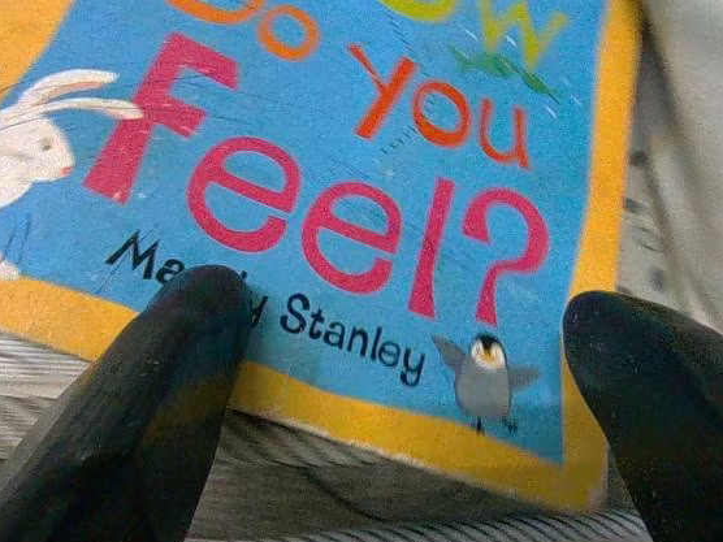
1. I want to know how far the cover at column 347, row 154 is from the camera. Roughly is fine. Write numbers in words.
thirteen centimetres
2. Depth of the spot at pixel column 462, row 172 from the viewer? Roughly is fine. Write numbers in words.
thirteen centimetres
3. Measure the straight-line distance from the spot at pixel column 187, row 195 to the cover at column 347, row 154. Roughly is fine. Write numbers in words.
four centimetres
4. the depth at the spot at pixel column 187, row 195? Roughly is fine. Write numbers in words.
eleven centimetres
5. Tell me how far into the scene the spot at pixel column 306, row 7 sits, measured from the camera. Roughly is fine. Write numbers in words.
fourteen centimetres
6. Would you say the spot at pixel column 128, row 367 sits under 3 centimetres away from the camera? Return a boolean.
false
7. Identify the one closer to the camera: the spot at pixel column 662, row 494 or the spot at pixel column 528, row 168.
the spot at pixel column 662, row 494
